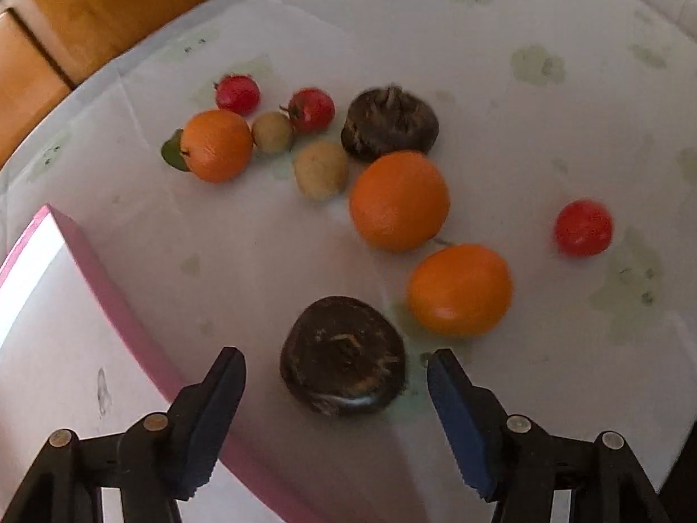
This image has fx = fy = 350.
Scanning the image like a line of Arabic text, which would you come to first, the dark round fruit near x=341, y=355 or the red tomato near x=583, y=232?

the red tomato

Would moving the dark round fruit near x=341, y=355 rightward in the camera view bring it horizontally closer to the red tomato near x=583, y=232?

yes

